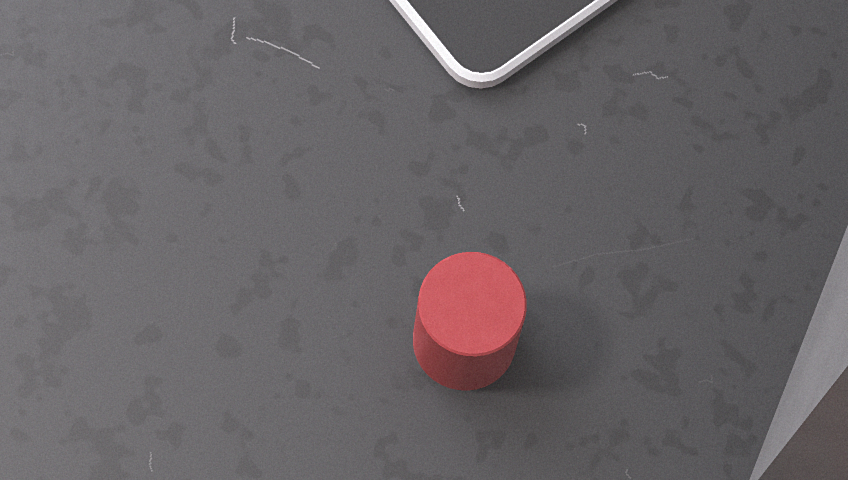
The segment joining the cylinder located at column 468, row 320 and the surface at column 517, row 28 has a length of 3.8 inches.
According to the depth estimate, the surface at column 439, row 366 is 26.3 inches from the camera.
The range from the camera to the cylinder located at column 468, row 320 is 25.6 inches.
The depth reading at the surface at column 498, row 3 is 27.9 inches.
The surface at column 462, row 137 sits 27.7 inches from the camera.
